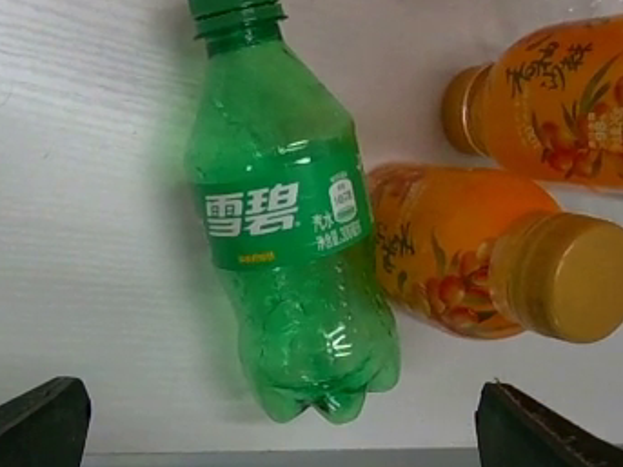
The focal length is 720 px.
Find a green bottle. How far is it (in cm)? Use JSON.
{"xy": [275, 168], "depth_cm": 22.6}
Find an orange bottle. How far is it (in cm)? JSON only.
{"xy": [476, 249], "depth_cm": 23.4}
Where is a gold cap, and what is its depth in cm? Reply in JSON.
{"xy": [574, 264], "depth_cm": 21.1}
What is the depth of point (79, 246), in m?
0.26
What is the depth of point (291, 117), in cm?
22.9
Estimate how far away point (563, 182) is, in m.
0.25
